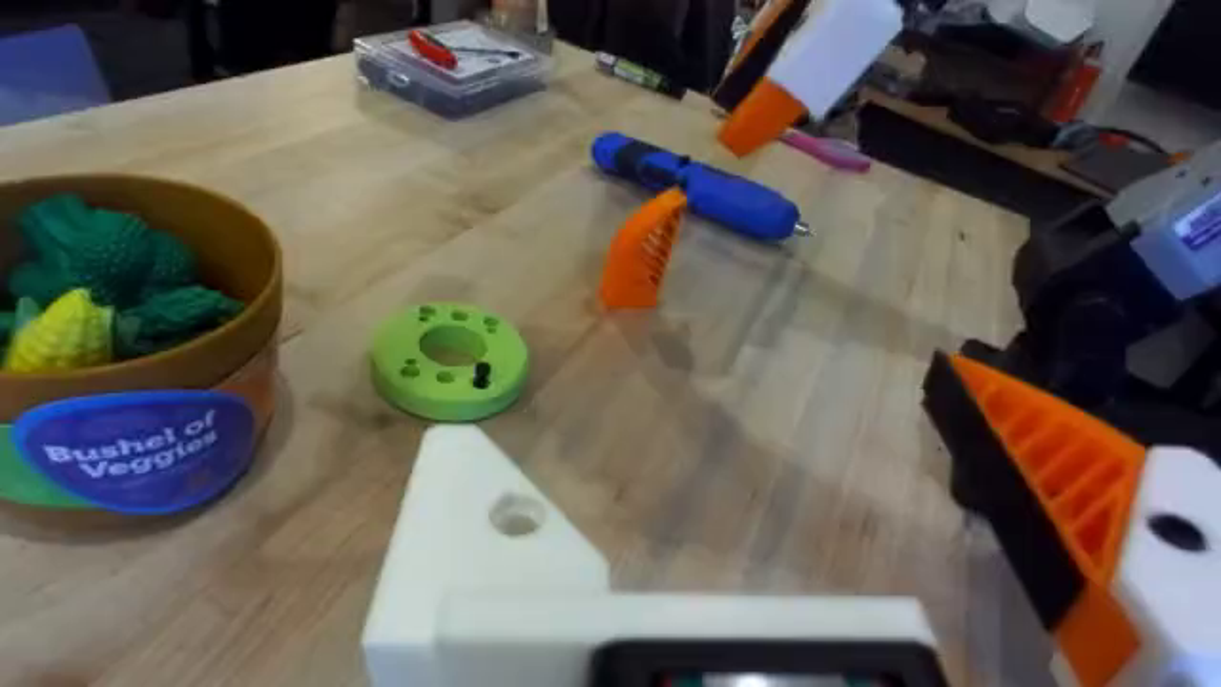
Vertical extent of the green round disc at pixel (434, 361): 0.026m
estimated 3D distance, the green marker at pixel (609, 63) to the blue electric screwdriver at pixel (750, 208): 0.431m
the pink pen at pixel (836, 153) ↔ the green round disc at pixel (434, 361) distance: 0.659m
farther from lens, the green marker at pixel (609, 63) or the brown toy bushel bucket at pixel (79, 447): the green marker
